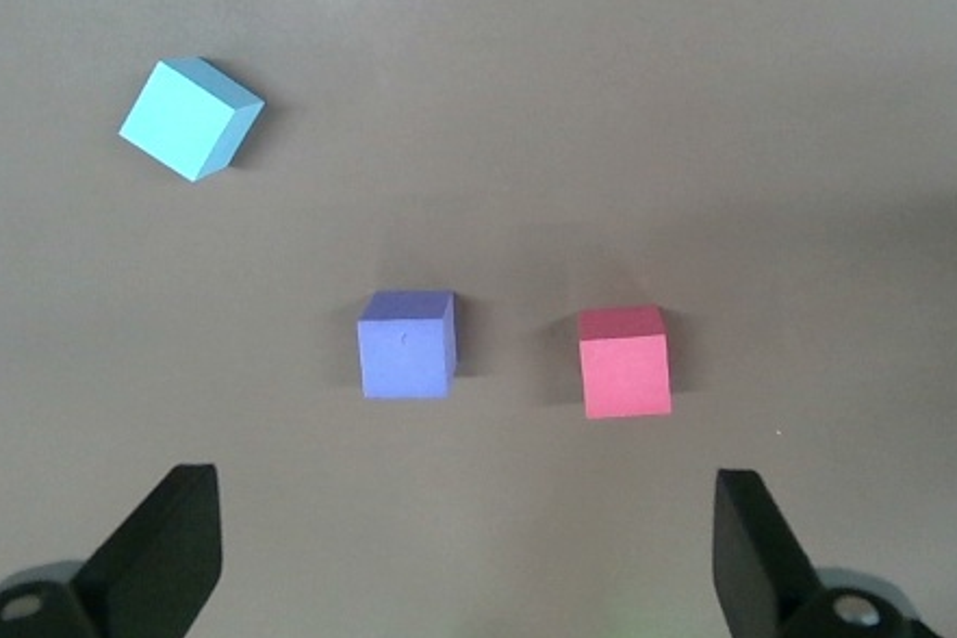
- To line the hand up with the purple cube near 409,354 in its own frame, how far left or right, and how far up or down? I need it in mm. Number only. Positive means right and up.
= [-68, -84]
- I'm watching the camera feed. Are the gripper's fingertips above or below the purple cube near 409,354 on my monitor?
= below
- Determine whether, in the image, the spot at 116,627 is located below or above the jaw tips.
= below
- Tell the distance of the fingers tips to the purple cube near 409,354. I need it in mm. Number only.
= 437
